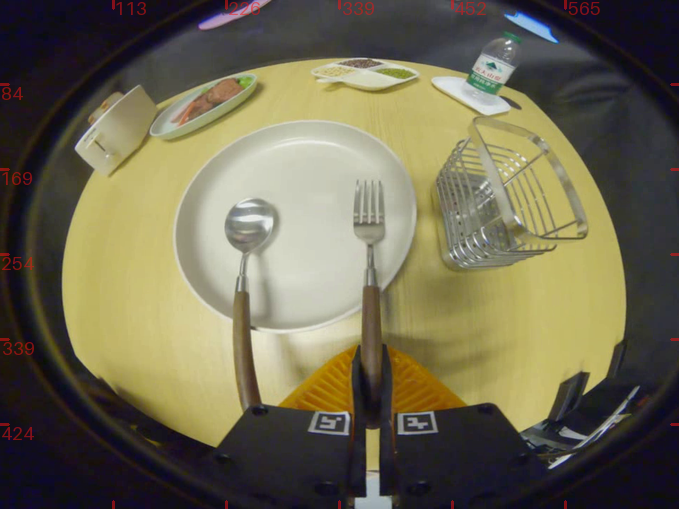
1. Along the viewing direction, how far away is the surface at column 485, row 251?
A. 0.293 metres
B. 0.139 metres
B
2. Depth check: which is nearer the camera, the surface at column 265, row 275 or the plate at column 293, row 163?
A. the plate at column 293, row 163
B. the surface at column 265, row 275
B
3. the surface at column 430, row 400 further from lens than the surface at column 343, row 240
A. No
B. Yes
A
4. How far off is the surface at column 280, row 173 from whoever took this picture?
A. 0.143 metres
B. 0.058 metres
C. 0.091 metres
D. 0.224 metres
D
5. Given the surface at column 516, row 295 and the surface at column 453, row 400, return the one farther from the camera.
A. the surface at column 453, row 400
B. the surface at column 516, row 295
B
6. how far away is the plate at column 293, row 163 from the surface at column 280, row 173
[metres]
0.019 metres
